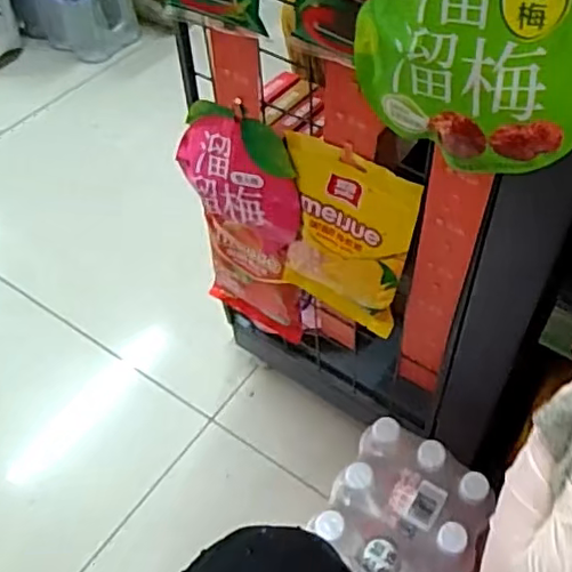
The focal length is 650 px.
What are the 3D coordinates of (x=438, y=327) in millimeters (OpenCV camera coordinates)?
(159, 42, 668)

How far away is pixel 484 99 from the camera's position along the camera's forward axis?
36.9 centimetres

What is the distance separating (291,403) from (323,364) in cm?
18.5

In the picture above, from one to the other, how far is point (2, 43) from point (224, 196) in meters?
1.175

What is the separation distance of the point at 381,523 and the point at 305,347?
0.268 m

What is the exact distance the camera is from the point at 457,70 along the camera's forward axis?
0.367m

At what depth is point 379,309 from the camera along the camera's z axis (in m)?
0.665

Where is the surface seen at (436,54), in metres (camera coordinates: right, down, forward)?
(0.089, -0.138, 0.368)

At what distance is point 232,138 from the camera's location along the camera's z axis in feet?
2.077

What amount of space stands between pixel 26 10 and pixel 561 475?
1633 millimetres

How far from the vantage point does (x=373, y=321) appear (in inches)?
26.65

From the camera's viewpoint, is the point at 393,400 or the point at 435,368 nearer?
the point at 435,368

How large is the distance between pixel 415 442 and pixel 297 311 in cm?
20.6

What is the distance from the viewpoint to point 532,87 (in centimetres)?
35.4

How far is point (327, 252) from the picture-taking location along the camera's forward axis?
65.0cm

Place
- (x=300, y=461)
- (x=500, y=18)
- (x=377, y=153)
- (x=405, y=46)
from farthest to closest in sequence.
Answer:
(x=300, y=461), (x=377, y=153), (x=405, y=46), (x=500, y=18)

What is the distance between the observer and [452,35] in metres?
0.358

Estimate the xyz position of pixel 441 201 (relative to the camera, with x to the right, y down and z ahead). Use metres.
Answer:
(0.130, -0.071, 0.529)

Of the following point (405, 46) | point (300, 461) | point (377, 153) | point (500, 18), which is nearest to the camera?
point (500, 18)

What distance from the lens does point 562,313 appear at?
557 mm

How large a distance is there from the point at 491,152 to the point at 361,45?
0.365 feet

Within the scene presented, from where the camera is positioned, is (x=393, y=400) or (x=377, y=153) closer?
(x=377, y=153)

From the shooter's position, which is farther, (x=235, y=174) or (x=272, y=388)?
(x=272, y=388)
